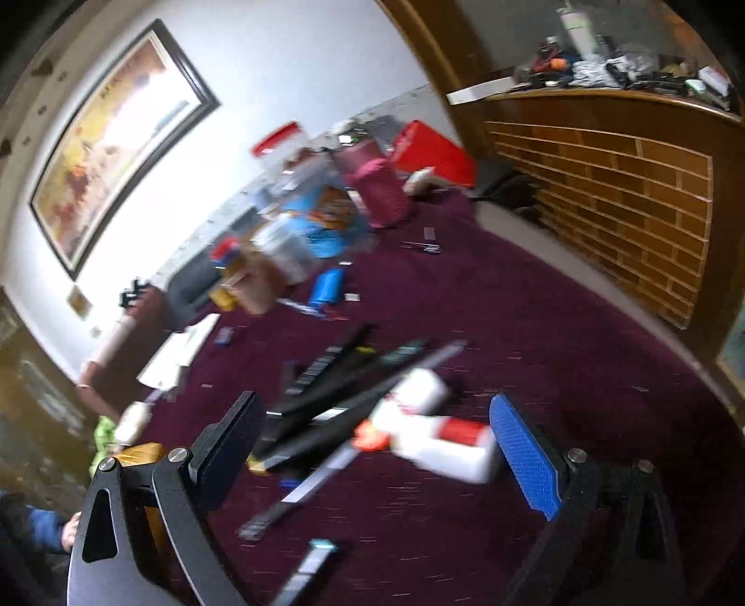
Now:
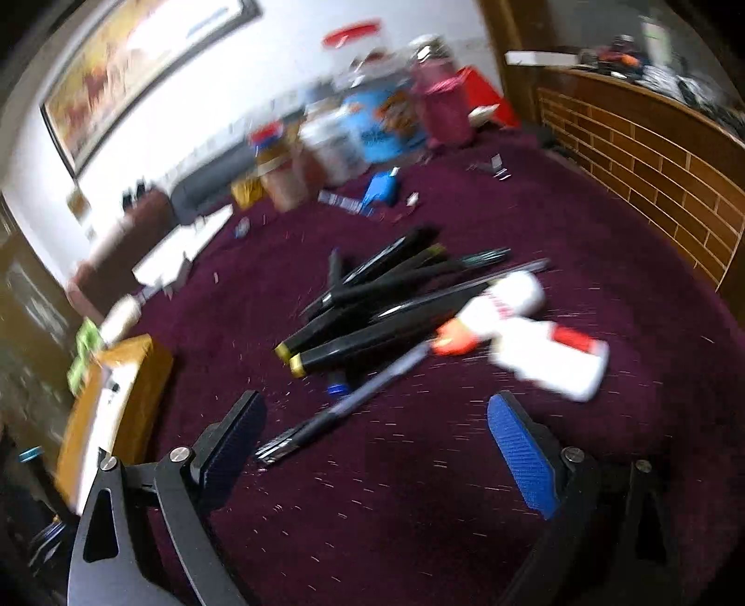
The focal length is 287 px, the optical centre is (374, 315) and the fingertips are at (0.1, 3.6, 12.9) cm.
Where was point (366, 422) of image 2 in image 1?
[314, 507]
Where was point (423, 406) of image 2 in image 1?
[356, 493]
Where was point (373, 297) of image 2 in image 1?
[313, 404]
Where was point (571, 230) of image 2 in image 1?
[493, 300]
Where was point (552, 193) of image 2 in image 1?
[477, 263]
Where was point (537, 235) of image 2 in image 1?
[461, 312]
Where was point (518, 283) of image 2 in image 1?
[419, 382]
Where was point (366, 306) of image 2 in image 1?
[308, 413]
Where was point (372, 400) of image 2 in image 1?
[318, 490]
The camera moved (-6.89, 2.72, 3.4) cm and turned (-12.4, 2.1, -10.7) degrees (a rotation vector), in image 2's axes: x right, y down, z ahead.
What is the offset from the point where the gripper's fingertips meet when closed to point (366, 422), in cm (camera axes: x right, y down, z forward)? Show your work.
Match in image 1: (314, 507)
Lens distortion: too large to triangulate
Depth by eye ≈ 16.6 cm
Right of the camera ≈ -0.4 cm
Down from the camera ≈ 6.5 cm
Offset = (right, down, depth) − fingertips = (-0.4, 6.5, 16.6) − (0.1, 3.6, 12.9) = (-0.5, 2.9, 3.7) cm
Would the fingertips close on that exact spot? no
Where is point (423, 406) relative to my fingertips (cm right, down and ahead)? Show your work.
Match in image 1: (356, 493)
Lens distortion: too large to triangulate
Depth by eye ≈ 16.2 cm
Right of the camera ≈ 2.9 cm
Down from the camera ≈ 5.4 cm
Offset = (right, down, depth) − fingertips = (2.9, 5.4, 16.2) − (0.1, 3.6, 12.9) = (2.8, 1.8, 3.3) cm
Would the fingertips close on that exact spot? no
